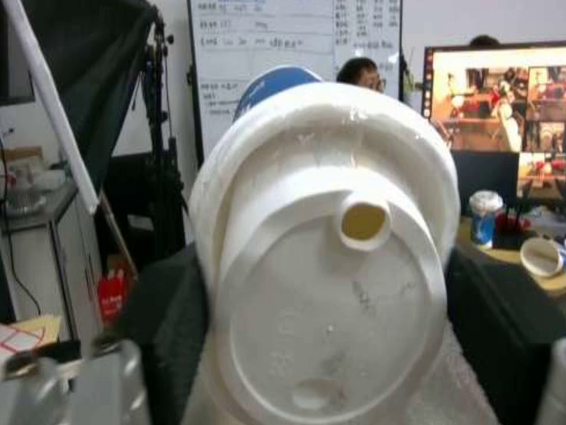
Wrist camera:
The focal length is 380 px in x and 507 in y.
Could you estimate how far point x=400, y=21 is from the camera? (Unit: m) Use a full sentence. In this image, the depth of point x=400, y=21 is roughly 2.67 meters.
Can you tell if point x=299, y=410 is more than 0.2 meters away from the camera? no
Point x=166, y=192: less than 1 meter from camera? no
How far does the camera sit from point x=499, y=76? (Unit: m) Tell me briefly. The distance from the camera to point x=499, y=76 is 1.15 meters.
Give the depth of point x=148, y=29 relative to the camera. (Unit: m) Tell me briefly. The distance from the camera to point x=148, y=29 is 1.26 meters.
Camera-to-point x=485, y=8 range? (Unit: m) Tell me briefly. The z-distance from the camera to point x=485, y=8 is 2.90 meters.
